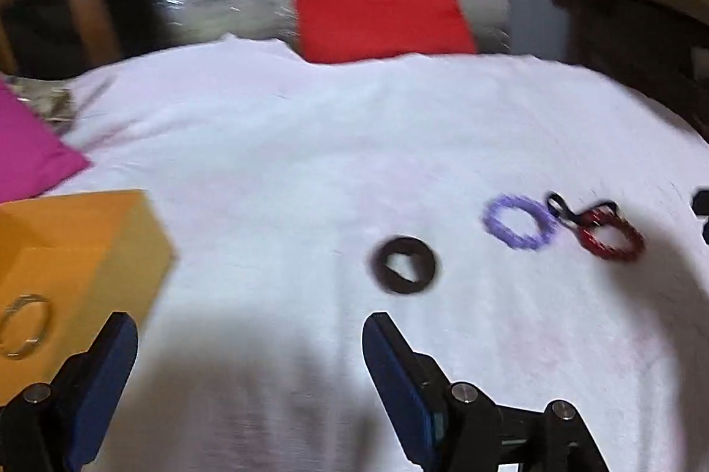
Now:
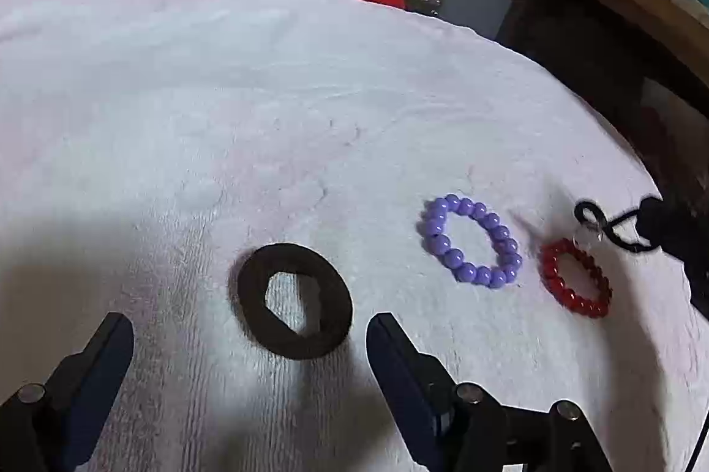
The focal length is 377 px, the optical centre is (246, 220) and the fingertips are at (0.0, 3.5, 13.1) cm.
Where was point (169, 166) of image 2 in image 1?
[322, 205]
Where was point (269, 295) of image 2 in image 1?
[393, 265]
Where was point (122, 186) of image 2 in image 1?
[293, 220]
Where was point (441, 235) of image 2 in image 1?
[497, 221]
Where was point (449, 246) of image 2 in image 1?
[502, 227]
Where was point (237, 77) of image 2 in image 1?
[355, 143]
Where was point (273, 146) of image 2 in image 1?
[385, 185]
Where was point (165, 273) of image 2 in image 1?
[329, 263]
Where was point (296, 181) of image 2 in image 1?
[402, 203]
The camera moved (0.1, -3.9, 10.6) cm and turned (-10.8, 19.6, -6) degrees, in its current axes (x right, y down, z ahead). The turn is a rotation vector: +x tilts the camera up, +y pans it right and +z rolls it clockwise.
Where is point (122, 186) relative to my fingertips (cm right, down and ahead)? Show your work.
In image 1: (293, 220)
Lens distortion: too large to triangulate
Depth by eye ≈ 17.9 cm
Right of the camera ≈ -6.1 cm
Down from the camera ≈ -1.7 cm
Offset = (right, down, depth) - fingertips = (-6.1, -1.7, 17.9) - (0.0, 3.5, 13.1) = (-6.1, -5.2, 4.8) cm
Between the fingers? no
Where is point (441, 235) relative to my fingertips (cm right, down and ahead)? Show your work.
In image 1: (497, 221)
Lens distortion: too large to triangulate
Depth by eye ≈ 16.1 cm
Right of the camera ≈ 9.2 cm
Down from the camera ≈ 0.7 cm
Offset = (right, down, depth) - fingertips = (9.2, 0.7, 16.1) - (0.0, 3.5, 13.1) = (9.2, -2.8, 3.0) cm
Between the fingers? no
